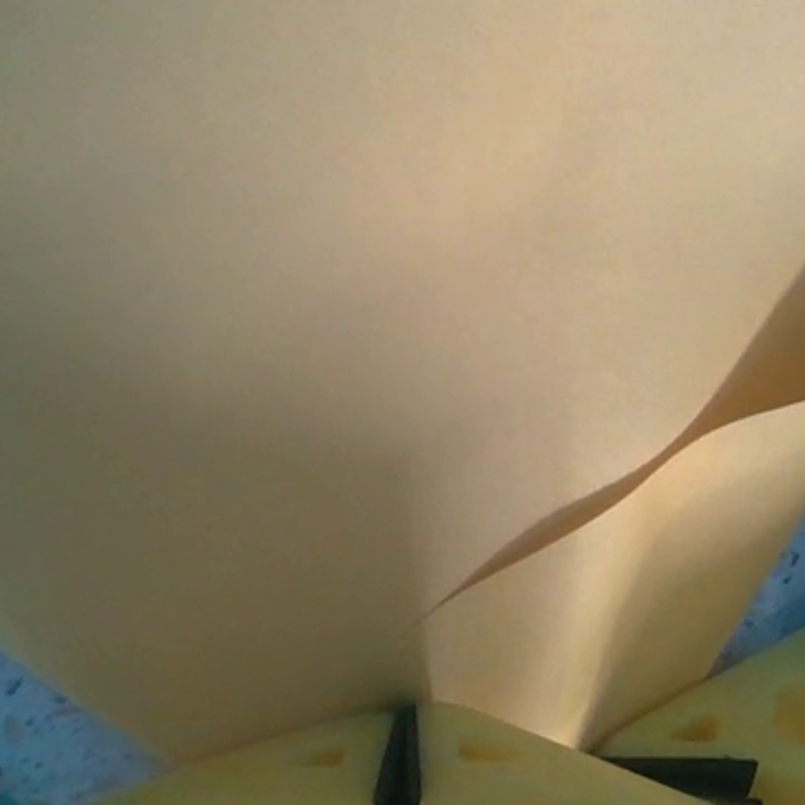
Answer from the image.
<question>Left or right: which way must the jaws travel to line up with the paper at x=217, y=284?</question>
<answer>left</answer>
